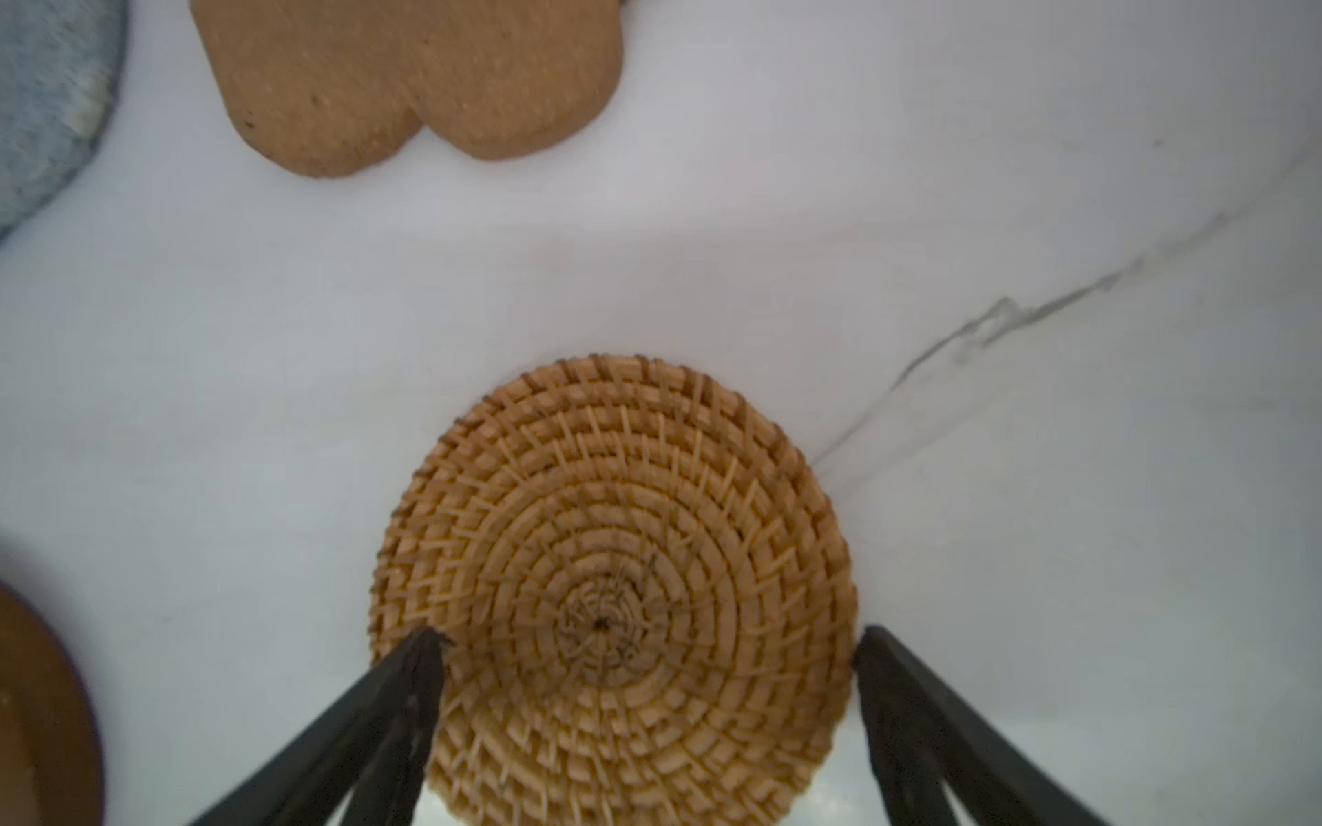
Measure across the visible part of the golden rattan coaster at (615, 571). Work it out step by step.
Physical size ≈ 10.2 cm
Edges: (371, 590), (856, 590)
Apparent size = 856 − 371 = 485 px
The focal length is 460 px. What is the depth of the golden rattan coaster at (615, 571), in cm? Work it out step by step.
Depth = focal length × physical size / apparent size = 460 × 10.2 / 485 = 9.7 cm
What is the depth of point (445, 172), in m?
0.108
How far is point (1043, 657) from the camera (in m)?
0.101
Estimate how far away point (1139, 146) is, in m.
0.102
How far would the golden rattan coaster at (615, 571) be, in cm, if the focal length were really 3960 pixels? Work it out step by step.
Depth = focal length × physical size / apparent size = 3960 × 10.2 / 485 = 83.3 cm
